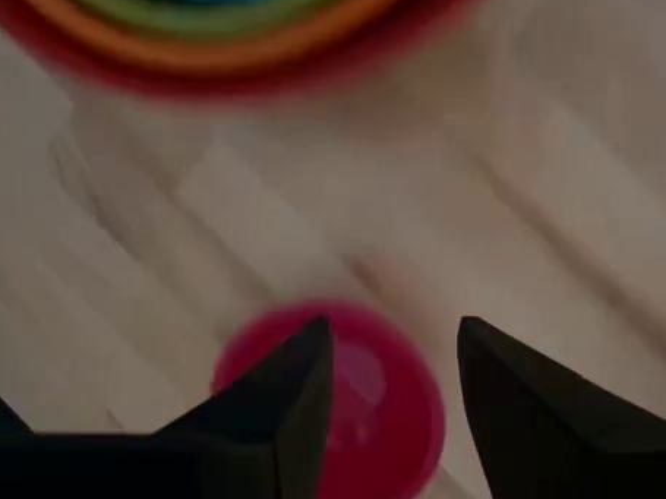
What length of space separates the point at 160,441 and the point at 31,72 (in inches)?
13.52

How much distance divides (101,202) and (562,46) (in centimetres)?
28.2

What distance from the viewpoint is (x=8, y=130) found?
0.313 metres

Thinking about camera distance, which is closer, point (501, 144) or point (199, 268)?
point (501, 144)

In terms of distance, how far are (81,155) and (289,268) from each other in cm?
15.1

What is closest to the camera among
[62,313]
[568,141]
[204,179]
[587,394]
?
[587,394]

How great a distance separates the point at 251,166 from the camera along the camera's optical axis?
280mm

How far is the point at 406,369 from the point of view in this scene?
24.2cm

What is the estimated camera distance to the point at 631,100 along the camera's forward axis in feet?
0.748

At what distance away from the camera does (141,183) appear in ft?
0.977

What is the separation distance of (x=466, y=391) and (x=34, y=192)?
12.58 inches

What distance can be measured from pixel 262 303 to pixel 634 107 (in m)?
0.228

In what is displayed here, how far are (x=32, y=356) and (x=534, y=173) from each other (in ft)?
1.151

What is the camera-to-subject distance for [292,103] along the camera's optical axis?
26.8 cm

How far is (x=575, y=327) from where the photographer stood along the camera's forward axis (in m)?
0.252

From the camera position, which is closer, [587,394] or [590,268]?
[587,394]

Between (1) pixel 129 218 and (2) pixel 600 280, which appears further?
(1) pixel 129 218

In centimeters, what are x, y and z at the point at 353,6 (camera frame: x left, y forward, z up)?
(-1.1, 24.8, 12.8)

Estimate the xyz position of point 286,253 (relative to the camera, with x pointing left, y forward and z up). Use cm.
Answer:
(2.7, 28.4, -0.3)

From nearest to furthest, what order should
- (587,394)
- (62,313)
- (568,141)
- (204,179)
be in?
1. (587,394)
2. (568,141)
3. (204,179)
4. (62,313)

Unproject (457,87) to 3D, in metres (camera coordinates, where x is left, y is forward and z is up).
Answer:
(-0.066, 0.246, 0.085)

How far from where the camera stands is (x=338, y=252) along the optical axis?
27.6 cm

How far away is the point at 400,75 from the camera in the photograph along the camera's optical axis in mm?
252
